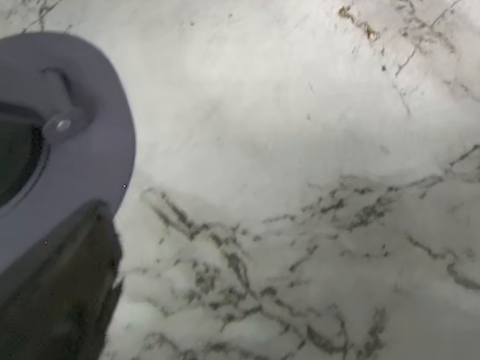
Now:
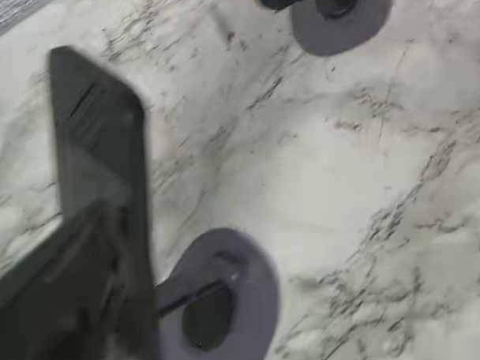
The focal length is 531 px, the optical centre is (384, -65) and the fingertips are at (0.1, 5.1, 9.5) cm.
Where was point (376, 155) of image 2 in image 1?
[387, 90]
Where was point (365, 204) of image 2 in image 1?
[337, 152]
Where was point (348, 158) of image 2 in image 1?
[340, 68]
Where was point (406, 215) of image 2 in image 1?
[399, 211]
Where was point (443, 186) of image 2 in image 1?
[479, 203]
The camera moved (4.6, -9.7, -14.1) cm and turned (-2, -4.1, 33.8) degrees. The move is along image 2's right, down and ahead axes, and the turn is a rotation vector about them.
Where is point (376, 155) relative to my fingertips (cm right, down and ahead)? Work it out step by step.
Same point in image 1: (387, 90)
Lens distortion: small
With the camera's turn undone = (387, 90) rotated by (2, 4.1, -33.8) degrees = (503, 34)
Shift in x = 503 - 376 = 127 px
Pixels from centre = 503 - 384 = 119 px
Depth = (focal length * move right - pixels from centre * move ahead) / shift = (531 * 4.6 - 119 * (-14.1)) / 127 = (2442.6 - (-1677.9)) / 127 = 4120.5 / 127 = 32.4 cm
Right of the camera: about -0.5 cm
Down from the camera: about 12.5 cm
Offset = (right, down, depth) - fingertips = (-0.5, 12.5, 32.4) - (0.1, 5.1, 9.5) = (-0.6, 7.4, 22.9) cm
Between the fingers? no
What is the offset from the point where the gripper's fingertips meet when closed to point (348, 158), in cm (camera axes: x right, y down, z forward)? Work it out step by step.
Same point in image 1: (340, 68)
Lens distortion: small, but non-square pixels can throw off triangulation
Depth: about 33.8 cm
Right of the camera: about -2.3 cm
Down from the camera: about 13.3 cm
Offset = (right, down, depth) - fingertips = (-2.3, 13.3, 33.8) - (0.1, 5.1, 9.5) = (-2.4, 8.2, 24.3) cm
Between the fingers? no
